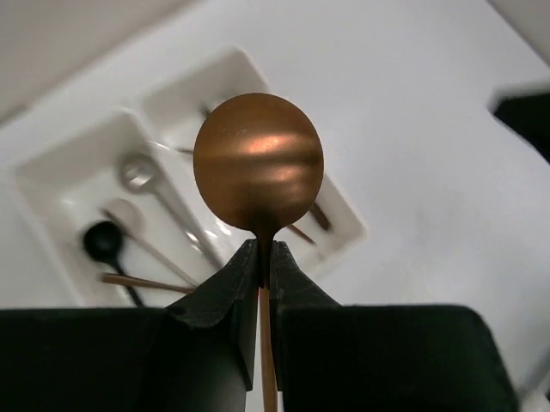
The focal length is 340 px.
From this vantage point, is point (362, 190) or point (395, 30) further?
point (395, 30)

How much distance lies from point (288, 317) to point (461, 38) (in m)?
0.643

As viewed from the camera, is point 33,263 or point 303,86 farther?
point 303,86

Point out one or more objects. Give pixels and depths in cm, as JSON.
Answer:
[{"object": "copper spoon", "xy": [258, 163], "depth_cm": 12.3}]

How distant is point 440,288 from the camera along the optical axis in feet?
1.502

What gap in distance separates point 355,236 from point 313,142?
0.251 meters

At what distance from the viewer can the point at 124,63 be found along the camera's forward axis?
0.452 meters

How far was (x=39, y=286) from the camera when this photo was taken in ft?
1.284

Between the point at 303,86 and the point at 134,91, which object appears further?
the point at 303,86

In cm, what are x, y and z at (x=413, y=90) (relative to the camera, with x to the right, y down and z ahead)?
(20.5, -18.1, 50.2)

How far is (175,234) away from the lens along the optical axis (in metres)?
0.418

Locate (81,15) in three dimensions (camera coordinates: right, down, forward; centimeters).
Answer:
(-23.0, -22.9, 38.9)

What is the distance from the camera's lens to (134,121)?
1.167 feet

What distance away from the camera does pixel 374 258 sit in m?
0.452

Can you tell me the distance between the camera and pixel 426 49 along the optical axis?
1.700ft

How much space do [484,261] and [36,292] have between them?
22.94 inches

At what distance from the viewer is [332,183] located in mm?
365

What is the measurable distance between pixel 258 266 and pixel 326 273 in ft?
1.054
